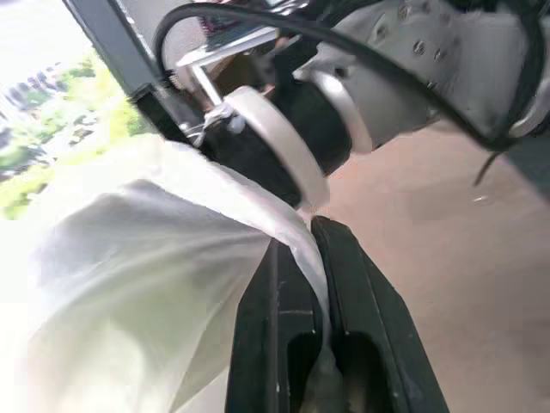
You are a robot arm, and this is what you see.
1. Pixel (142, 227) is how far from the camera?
Approximately 3.9in.
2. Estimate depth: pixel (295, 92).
I'd estimate 5.7in.
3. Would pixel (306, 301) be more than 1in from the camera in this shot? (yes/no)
Yes
